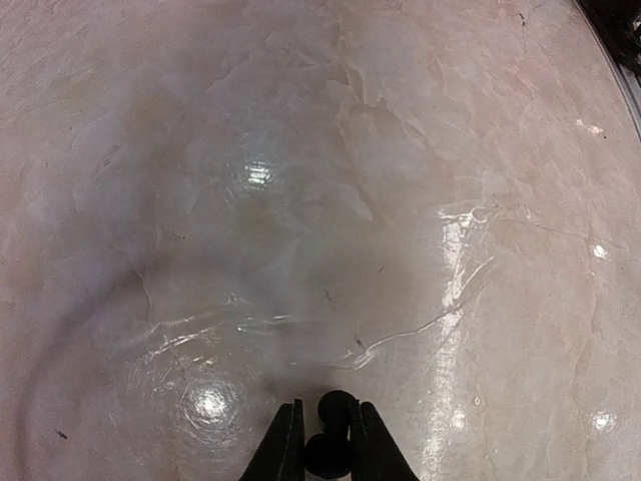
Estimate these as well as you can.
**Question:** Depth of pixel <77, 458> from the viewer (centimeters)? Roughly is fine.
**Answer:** 9 centimeters

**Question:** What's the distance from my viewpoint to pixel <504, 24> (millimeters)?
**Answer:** 193 millimeters

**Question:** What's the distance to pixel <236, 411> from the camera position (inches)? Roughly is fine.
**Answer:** 4 inches

